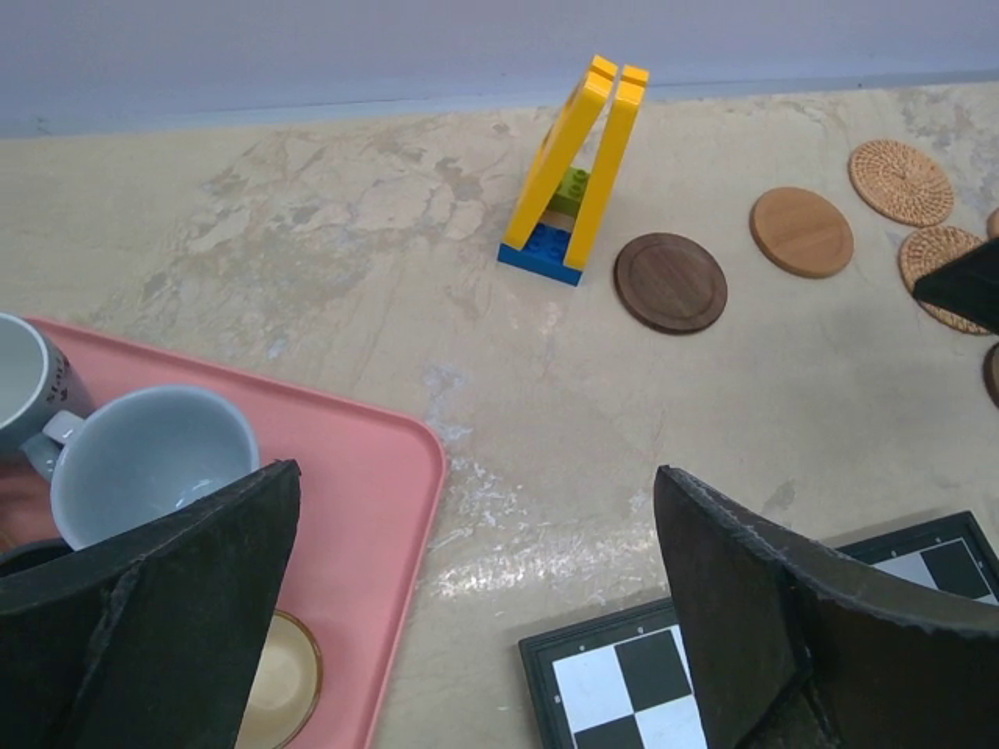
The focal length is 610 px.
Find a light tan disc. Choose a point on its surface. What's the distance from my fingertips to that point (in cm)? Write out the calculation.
Where the fingertips would meet: at (475, 480), depth ≈ 14.8 cm
Light tan disc: at (801, 231), depth ≈ 50.8 cm
Ahead = object depth - fingertip depth = 50.8 - 14.8 = 36.0 cm
Right of the fingertips ≈ 25.3 cm
Down from the fingertips ≈ -14.9 cm
Straight-line distance = √(ahead² + right² + down²) = √(36.0² + 25.3² + (-14.9)²) = 46.5 cm
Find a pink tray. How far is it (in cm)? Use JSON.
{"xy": [375, 468], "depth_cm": 38.0}
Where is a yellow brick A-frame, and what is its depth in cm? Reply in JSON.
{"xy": [603, 178], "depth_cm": 38.5}
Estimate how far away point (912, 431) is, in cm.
44.7
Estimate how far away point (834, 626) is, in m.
0.069
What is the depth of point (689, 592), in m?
0.120
